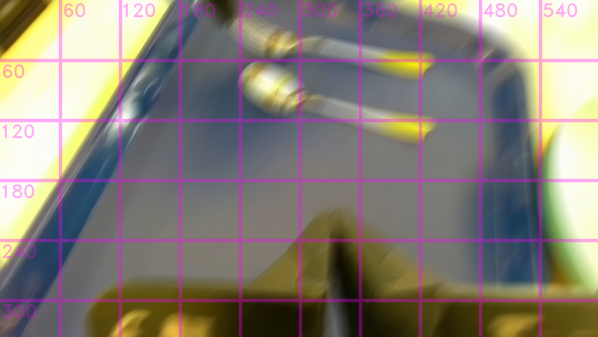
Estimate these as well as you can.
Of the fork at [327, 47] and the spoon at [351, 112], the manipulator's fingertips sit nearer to the spoon.
